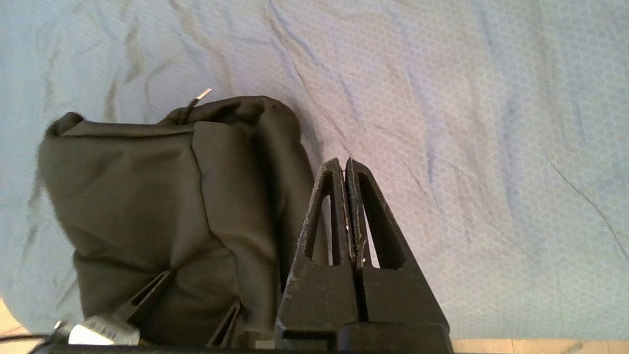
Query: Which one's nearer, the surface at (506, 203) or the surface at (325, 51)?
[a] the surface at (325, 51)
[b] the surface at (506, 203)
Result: [b]
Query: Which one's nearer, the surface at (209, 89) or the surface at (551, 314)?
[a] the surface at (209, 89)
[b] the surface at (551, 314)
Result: [b]
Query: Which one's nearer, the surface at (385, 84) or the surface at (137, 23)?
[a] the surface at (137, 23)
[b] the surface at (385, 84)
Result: [b]
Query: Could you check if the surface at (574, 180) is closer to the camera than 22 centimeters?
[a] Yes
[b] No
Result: [b]
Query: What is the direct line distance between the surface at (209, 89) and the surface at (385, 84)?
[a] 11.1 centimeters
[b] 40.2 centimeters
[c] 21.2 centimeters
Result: [c]
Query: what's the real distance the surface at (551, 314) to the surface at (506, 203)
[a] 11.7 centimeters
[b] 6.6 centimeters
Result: [a]
